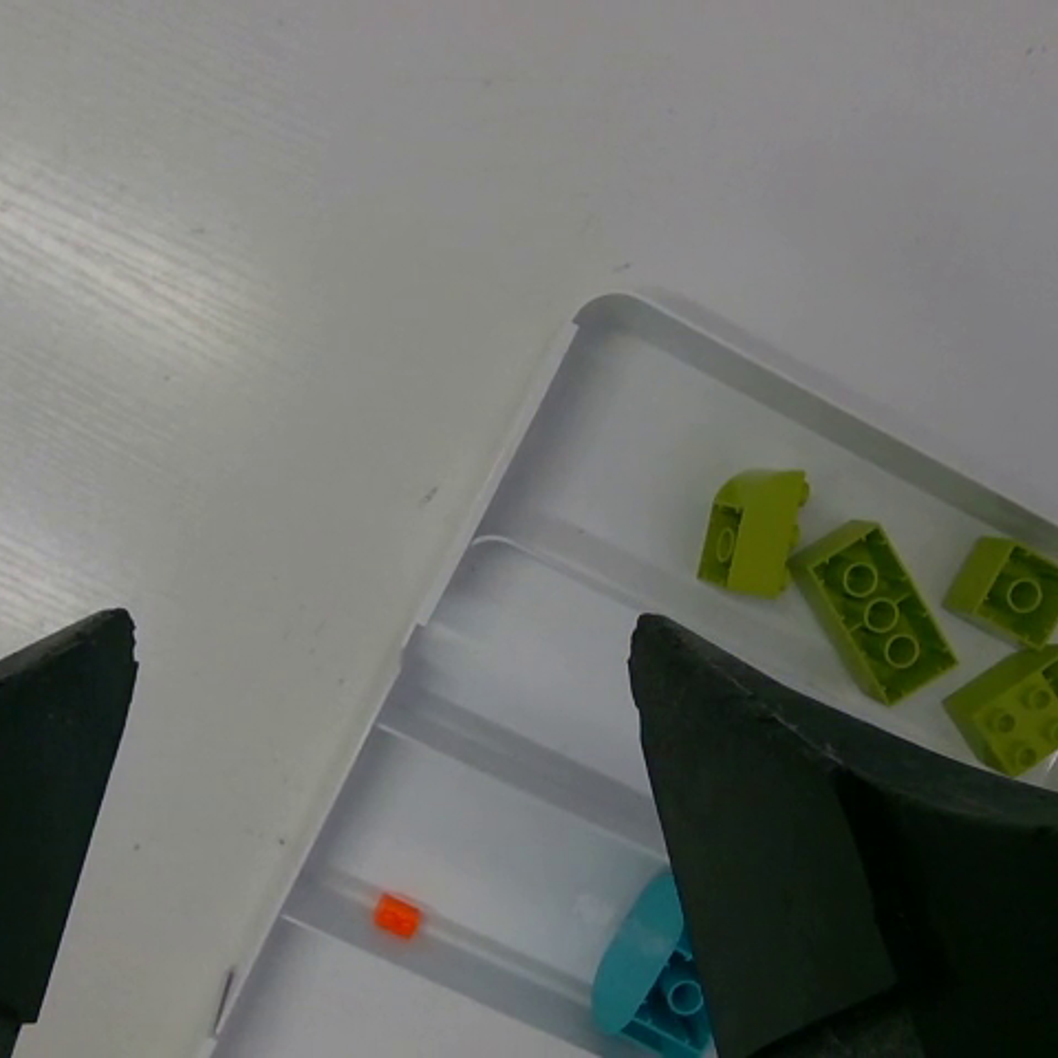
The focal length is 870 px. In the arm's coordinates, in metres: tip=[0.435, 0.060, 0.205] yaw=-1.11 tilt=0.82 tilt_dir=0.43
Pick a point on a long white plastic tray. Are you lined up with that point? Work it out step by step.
Long white plastic tray: at (492, 803)
Going straight down, the gripper lands at: (389, 543)
Offset right in the image ≈ 0.040 m
Offset up in the image ≈ -0.104 m
Image right, in the arm's axes = (cos(yaw), sin(yaw)) = (cos(-1.11), sin(-1.11)) = (0.445, -0.896)
Image up, in the arm's axes = (-sin(yaw), cos(yaw)) = (0.896, 0.445)
Move = offset right * image right + offset up * image up = 0.040 * (0.445, -0.896) + (-0.104) * (0.896, 0.445) = (-0.075, -0.082) m
Target = tip + move = (0.435, 0.060) + (-0.075, -0.082) = (0.360, -0.022) m
Distance to move = sqrt((-0.075)^2 + (-0.082)^2) = 0.111 m
Lined up (within 0.02 m)? 0.111 >= 0.02, so no
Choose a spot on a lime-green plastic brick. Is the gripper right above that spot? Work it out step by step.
Lime-green plastic brick: at (856, 583)
Going straight down, the gripper lands at: (389, 543)
Offset right in the image ≈ 0.177 m
Offset up in the image ≈ -0.015 m
Image right, in the arm's axes = (cos(yaw), sin(yaw)) = (cos(-1.11), sin(-1.11)) = (0.445, -0.896)
Image up, in the arm's axes = (-sin(yaw), cos(yaw)) = (0.896, 0.445)
Move = offset right * image right + offset up * image up = 0.177 * (0.445, -0.896) + (-0.015) * (0.896, 0.445) = (0.065, -0.165) m
Target = tip + move = (0.435, 0.060) + (0.065, -0.165) = (0.500, -0.105) m
Distance to move = sqrt(0.065^2 + (-0.165)^2) = 0.177 m
Lined up (within 0.02 m)? 0.177 >= 0.02, so no
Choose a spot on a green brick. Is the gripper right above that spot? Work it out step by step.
Green brick: at (1017, 594)
Going straight down, the gripper lands at: (389, 543)
Offset right in the image ≈ 0.239 m
Offset up in the image ≈ -0.019 m
Image right, in the arm's axes = (cos(yaw), sin(yaw)) = (cos(-1.11), sin(-1.11)) = (0.445, -0.896)
Image up, in the arm's axes = (-sin(yaw), cos(yaw)) = (0.896, 0.445)
Move = offset right * image right + offset up * image up = 0.239 * (0.445, -0.896) + (-0.019) * (0.896, 0.445) = (0.089, -0.223) m
Target = tip + move = (0.435, 0.060) + (0.089, -0.223) = (0.524, -0.163) m
Distance to move = sqrt(0.089^2 + (-0.223)^2) = 0.240 m
Lined up (within 0.02 m)? 0.240 >= 0.02, so no
